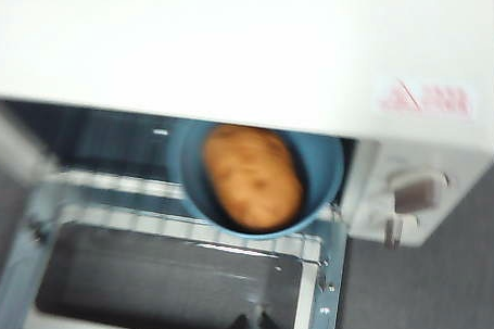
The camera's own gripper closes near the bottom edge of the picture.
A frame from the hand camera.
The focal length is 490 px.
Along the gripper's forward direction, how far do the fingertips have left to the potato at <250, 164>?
0.218 m.
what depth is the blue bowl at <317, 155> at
0.357 m.
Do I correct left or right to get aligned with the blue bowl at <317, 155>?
Right.
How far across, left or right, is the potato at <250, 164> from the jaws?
0.004 m to the left.
